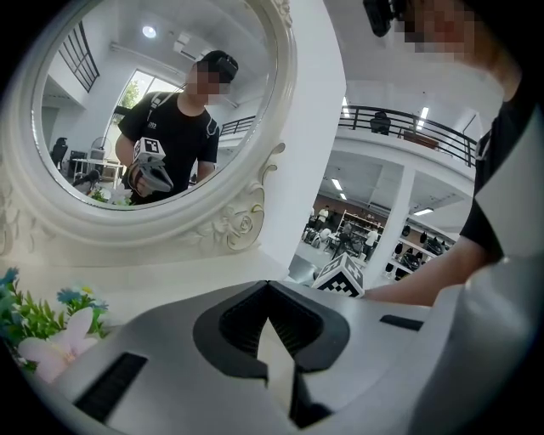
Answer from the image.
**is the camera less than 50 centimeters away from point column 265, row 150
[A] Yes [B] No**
A

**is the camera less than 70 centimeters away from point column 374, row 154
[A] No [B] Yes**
A

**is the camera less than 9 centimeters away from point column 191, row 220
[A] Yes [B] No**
B

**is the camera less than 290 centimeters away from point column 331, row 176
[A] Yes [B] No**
B

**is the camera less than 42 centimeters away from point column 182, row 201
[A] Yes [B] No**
A

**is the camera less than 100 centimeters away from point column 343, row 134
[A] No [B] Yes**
A

